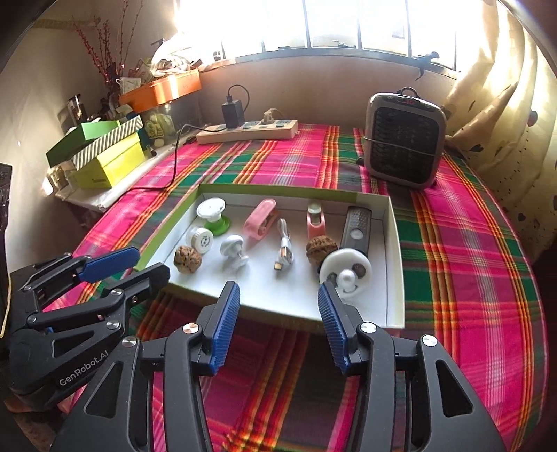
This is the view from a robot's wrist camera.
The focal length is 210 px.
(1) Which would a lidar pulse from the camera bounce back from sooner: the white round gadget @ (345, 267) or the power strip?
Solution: the white round gadget
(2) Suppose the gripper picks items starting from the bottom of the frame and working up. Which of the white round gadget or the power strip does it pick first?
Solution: the white round gadget
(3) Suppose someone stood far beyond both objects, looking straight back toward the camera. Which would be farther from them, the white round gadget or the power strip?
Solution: the white round gadget
